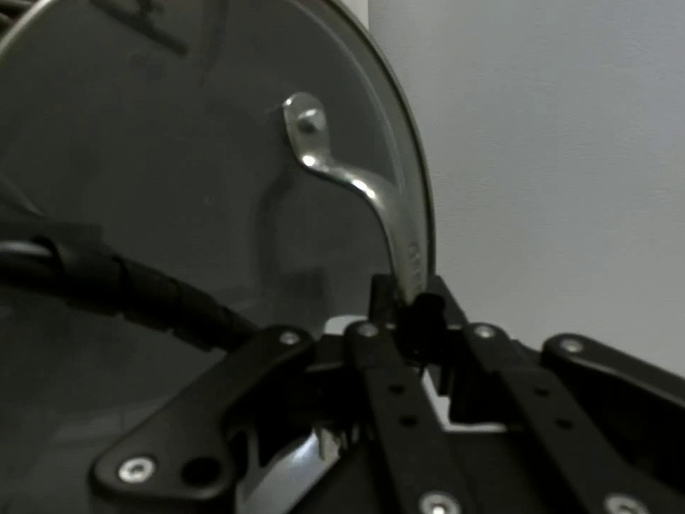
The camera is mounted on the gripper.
**What's the camera's distance to point (337, 352), in millimetres?**
131 mm.

**What distance separates point (459, 283) from the camera, in millimetres?**
I'd say 397 mm.

**Can you tell how far point (480, 83) is from the camera, in millimetres?**
Estimated at 354 mm.

**Work out how far point (537, 328) is from the camera's viewpoint. [millimetres]**
About 374 mm from the camera.

**From where this photo was taken, how far away is point (648, 265), in millimetres?**
Depth: 329 mm.

